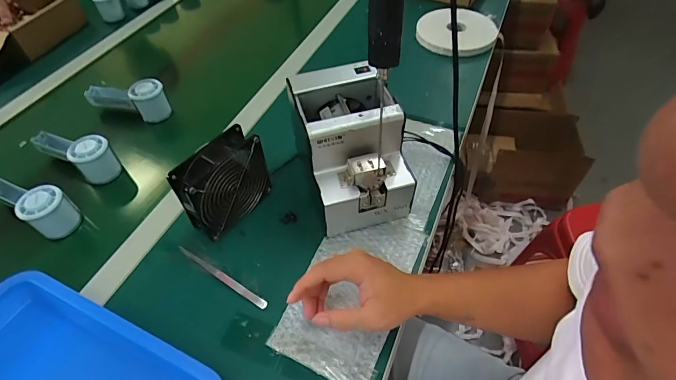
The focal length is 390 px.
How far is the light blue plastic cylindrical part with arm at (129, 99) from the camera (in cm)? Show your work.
Edges: (88, 102), (165, 93)
Real size parallel to the image plane ≈ 14.4 cm
Apparent size = √((165 - 88)² + (102 - 93)²) = 78 px
Depth = focal length × real size / apparent size = 390 × 14.4 / 78 = 72.0 cm
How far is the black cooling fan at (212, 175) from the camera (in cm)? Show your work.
Edges: (182, 206), (262, 146)
Real size parallel to the image plane ≈ 13.3 cm
Apparent size = √((262 - 182)² + (206 - 146)²) = 100 px
Depth = focal length × real size / apparent size = 390 × 13.3 / 100 = 51.9 cm
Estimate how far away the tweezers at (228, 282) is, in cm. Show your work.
Edges: (178, 247), (266, 307)
Real size parallel to the image plane ≈ 13.6 cm
Apparent size = √((266 - 178)² + (307 - 247)²) = 107 px
Depth = focal length × real size / apparent size = 390 × 13.6 / 107 = 49.6 cm
